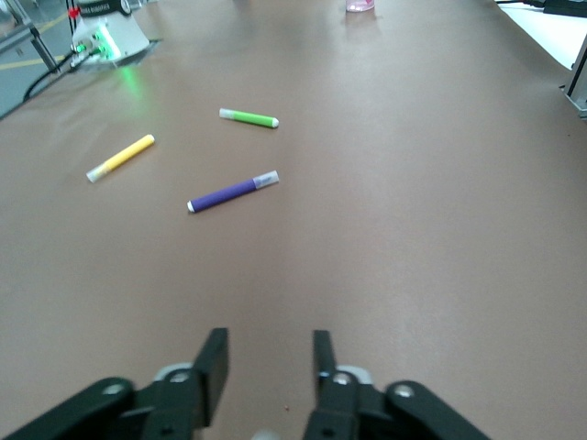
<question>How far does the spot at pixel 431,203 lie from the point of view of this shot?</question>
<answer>It's about 43 centimeters away.</answer>
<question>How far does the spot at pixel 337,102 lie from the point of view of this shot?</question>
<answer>It's about 64 centimeters away.</answer>
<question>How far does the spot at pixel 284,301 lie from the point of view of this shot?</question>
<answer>It's about 37 centimeters away.</answer>
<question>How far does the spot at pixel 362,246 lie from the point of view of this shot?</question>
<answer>It's about 40 centimeters away.</answer>
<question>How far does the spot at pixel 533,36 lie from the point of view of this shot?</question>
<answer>It's about 70 centimeters away.</answer>
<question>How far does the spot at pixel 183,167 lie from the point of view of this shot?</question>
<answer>It's about 57 centimeters away.</answer>
